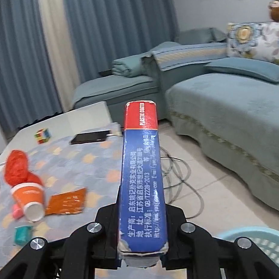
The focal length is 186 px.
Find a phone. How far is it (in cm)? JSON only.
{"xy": [90, 137], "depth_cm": 71.6}
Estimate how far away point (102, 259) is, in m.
0.064
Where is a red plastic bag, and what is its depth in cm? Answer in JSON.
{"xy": [16, 166], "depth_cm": 44.6}
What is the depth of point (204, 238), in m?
0.070
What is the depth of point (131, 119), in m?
0.103
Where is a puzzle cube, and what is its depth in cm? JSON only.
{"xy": [43, 135], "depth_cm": 82.1}
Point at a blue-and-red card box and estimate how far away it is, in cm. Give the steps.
Position in the image: (143, 178)
Opposite edges: (120, 185), (163, 182)
Size in the image = √((163 − 120)² + (185 − 182)²) = 43 px
True size ≈ 1.8 cm
Distance = focal length × true size ÷ size in the image = 186 × 1.8 ÷ 43 = 7.8 cm
